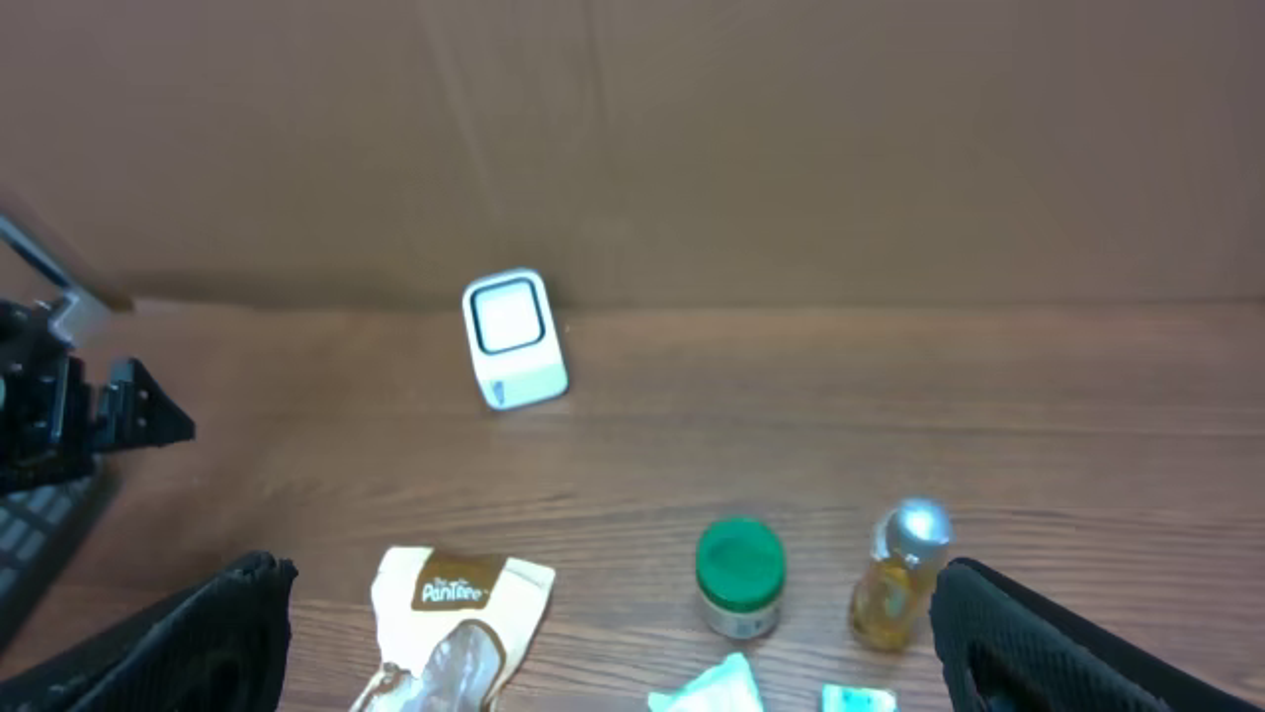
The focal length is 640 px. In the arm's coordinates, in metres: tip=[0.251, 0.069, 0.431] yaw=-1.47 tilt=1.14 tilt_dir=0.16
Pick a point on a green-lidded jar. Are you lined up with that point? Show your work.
Green-lidded jar: pixel (740, 560)
Where the gripper would land if lowered straight down: below the picture
Offset right in the picture ≈ 0.036 m
Offset up in the picture ≈ 0.155 m
Picture right, in the arm's axes = (cos(yaw), sin(yaw)) = (cos(-1.47), sin(-1.47)) = (0.101, -0.995)
Picture up, in the arm's axes = (-sin(yaw), cos(yaw)) = (0.995, 0.101)
Move = offset right × picture right + offset up × picture up = 0.036 × (0.101, -0.995) + 0.155 × (0.995, 0.101) = (0.158, -0.020) m
New position = tip + move = (0.251, 0.069) + (0.158, -0.020) = (0.409, 0.049) m
Distance to move = √(0.158² + (-0.020)²) = 0.159 m
Lined up (within 0.02 m)? 0.159 ≥ 0.02, so no
